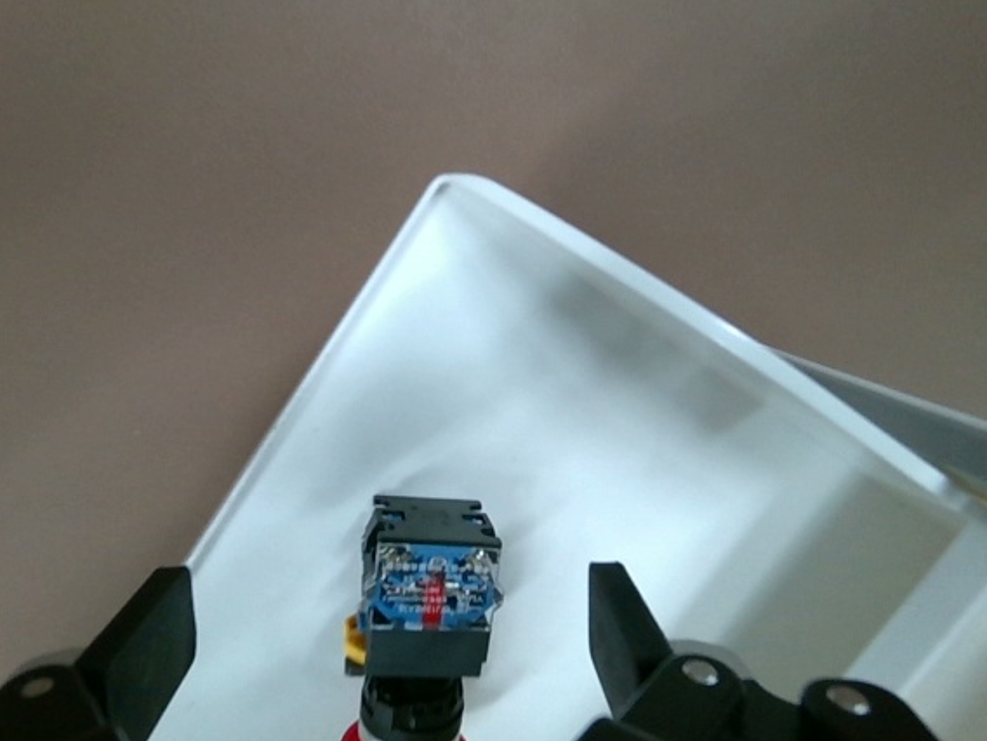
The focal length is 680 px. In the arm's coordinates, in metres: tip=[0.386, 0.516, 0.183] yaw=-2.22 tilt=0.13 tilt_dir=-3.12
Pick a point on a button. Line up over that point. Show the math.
Button: pixel (395, 651)
Spot straight below the gripper: (389, 556)
Offset right in the picture ≈ 0.001 m
Offset up in the picture ≈ -0.021 m
Picture right, in the arm's axes = (cos(yaw), sin(yaw)) = (cos(-2.22), sin(-2.22)) = (-0.605, -0.797)
Picture up, in the arm's axes = (-sin(yaw), cos(yaw)) = (0.797, -0.605)
Move = offset right × picture right + offset up × picture up = 0.001 × (-0.605, -0.797) + (-0.021) × (0.797, -0.605) = (-0.017, 0.012) m
Target = tip + move = (0.386, 0.516) + (-0.017, 0.012) = (0.369, 0.528) m
Length of the move = √((-0.017)² + 0.012²) = 0.021 m
Lined up already (within 0.02 m)? 0.021 ≥ 0.02, so no
